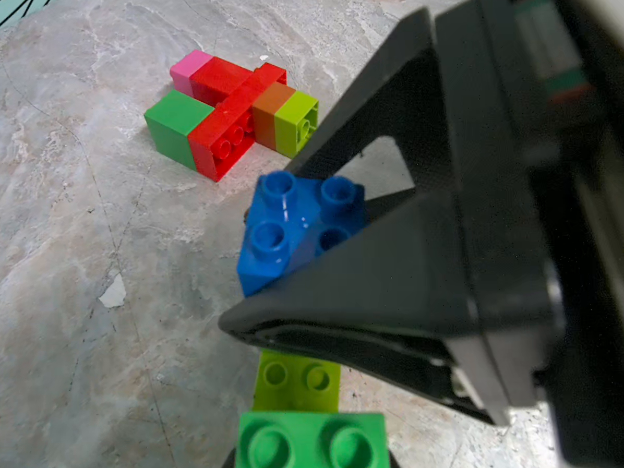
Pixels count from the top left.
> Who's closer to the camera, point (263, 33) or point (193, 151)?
point (193, 151)
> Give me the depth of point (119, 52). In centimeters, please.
approximately 34.7 cm
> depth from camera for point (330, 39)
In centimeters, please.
approximately 36.7 cm
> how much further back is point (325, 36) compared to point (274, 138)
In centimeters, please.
approximately 10.1 cm
